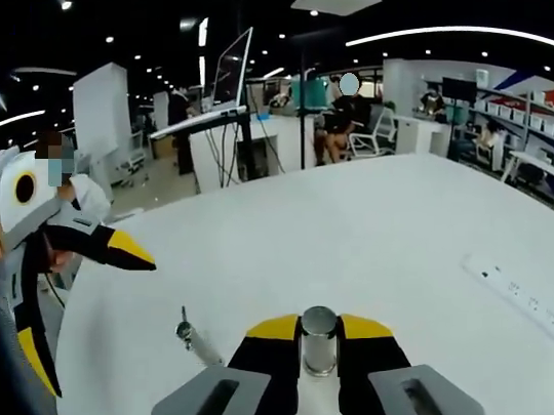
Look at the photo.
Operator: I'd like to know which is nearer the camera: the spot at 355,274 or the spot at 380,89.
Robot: spot at 355,274
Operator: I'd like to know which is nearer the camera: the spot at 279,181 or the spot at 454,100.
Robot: spot at 279,181
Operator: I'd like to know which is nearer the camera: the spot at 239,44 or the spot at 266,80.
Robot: spot at 239,44
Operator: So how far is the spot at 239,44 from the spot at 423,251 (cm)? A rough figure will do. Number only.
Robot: 69
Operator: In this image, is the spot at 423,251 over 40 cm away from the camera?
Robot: no
